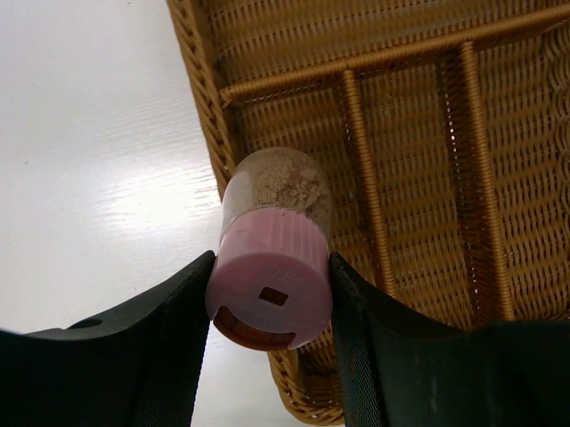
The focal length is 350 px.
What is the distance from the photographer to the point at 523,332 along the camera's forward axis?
3.3cm

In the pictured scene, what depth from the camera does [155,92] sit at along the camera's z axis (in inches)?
11.62

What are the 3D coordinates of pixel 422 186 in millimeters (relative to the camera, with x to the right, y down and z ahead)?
(120, -27, 304)

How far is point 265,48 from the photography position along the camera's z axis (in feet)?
0.926

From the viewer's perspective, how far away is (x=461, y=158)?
27.8 centimetres

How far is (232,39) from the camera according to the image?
0.919 feet

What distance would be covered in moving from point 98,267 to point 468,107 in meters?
0.337

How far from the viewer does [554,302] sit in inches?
12.55

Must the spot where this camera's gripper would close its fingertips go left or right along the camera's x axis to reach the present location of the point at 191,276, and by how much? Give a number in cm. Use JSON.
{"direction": "left", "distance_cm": 2.4}

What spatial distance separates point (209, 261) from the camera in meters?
0.131

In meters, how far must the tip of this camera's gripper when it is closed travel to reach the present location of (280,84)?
0.138

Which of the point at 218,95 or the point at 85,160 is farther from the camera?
the point at 85,160

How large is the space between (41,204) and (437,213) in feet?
1.161

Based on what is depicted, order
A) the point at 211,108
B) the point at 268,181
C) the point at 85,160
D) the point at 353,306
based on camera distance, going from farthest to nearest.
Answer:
1. the point at 85,160
2. the point at 211,108
3. the point at 268,181
4. the point at 353,306

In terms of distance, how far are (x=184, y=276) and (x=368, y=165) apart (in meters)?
0.171

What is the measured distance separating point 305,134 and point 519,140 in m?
0.184

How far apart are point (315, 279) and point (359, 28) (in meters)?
0.241

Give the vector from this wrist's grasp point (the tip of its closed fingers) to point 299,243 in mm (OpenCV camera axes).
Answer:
(11, -7, -26)

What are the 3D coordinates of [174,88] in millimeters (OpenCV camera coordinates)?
(-94, -109, 295)

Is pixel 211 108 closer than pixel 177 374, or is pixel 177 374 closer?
pixel 177 374

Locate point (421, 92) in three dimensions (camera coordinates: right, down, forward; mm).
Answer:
(113, -103, 289)

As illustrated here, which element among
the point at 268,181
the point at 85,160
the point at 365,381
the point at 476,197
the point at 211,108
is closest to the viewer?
the point at 365,381

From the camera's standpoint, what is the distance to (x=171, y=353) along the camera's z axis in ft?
0.292

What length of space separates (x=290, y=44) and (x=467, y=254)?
23.4cm

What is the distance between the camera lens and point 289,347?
5.21 inches

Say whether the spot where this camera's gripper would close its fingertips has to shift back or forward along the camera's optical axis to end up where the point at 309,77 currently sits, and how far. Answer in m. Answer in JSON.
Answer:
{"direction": "forward", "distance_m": 0.088}

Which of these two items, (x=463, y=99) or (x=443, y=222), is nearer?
(x=463, y=99)
